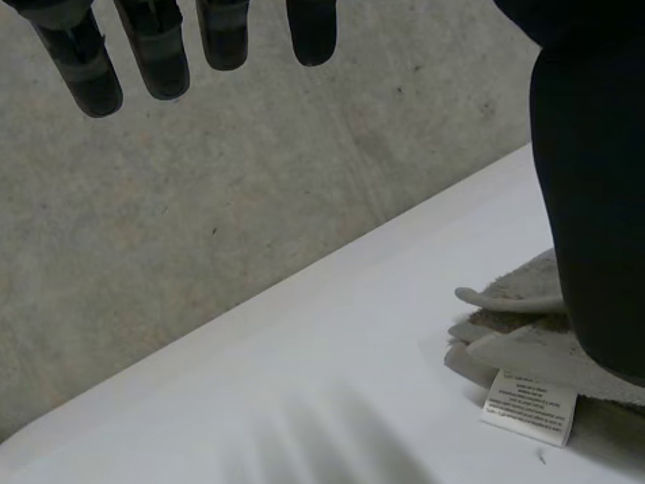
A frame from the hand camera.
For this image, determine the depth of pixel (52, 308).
25.4 inches.

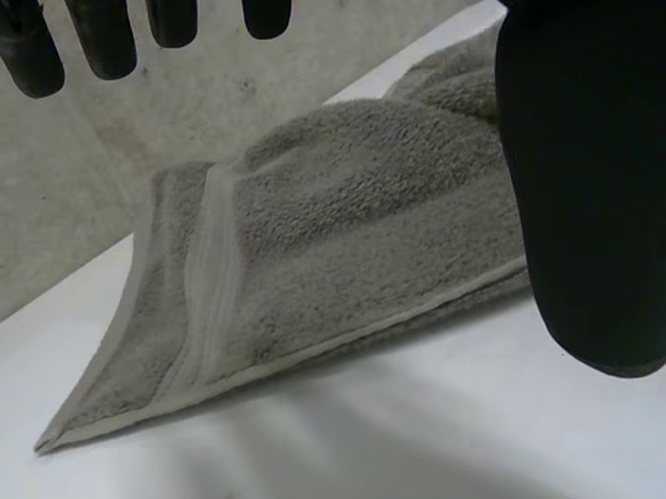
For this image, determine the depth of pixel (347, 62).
32.9 inches.

